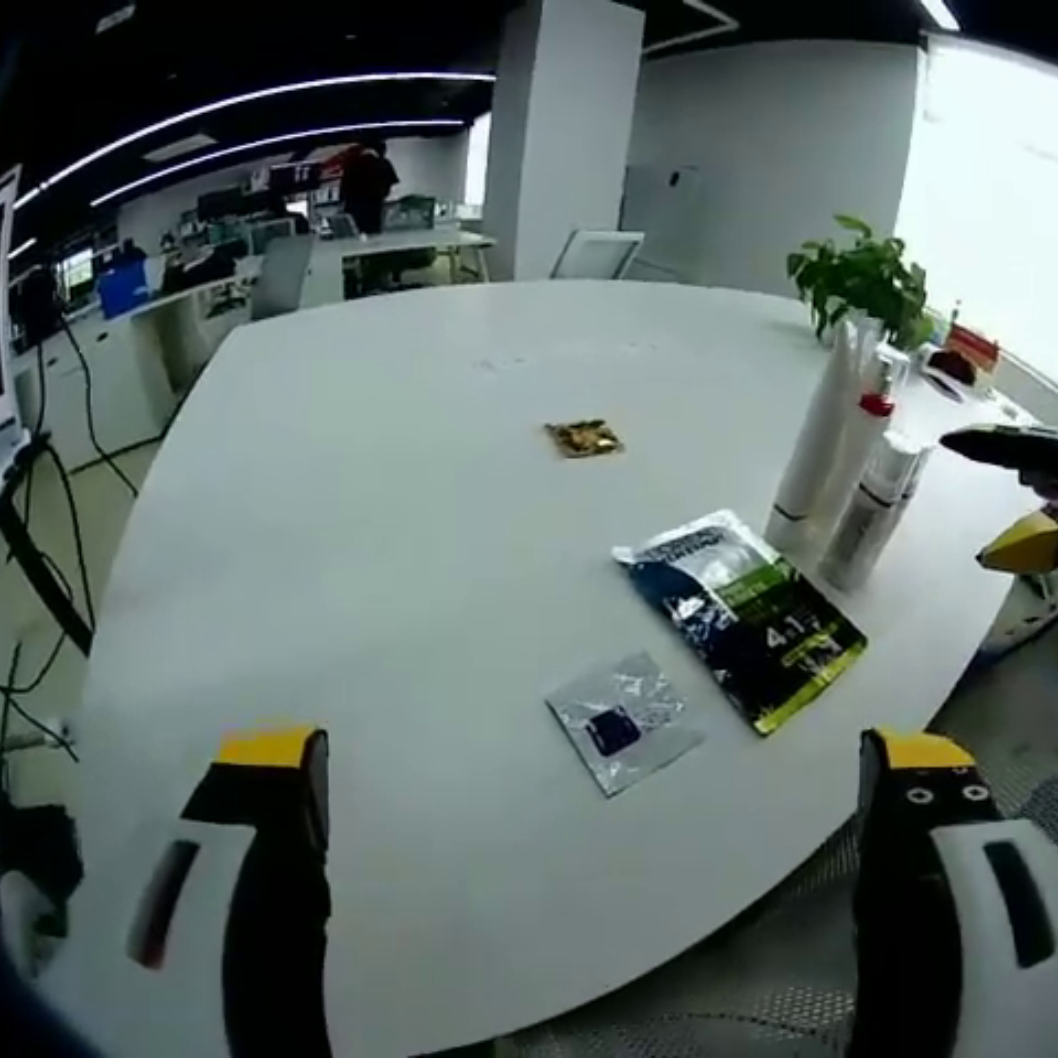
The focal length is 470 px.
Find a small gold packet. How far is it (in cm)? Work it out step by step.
Location: (580, 439)
Edge pixels: (553, 442), (615, 435)
Apparent span = √((615 − 553)² + (442 − 435)²) = 62 px
Physical span ≈ 6.3 cm
Depth = focal length × physical span / apparent span = 470 × 6.3 / 62 = 47.8 cm
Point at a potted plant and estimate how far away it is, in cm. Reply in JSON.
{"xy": [865, 276], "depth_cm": 78.9}
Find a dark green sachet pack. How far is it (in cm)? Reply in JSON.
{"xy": [743, 613], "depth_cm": 28.9}
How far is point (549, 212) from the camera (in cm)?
242.6
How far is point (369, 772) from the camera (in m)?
0.189
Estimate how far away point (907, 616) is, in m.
0.301
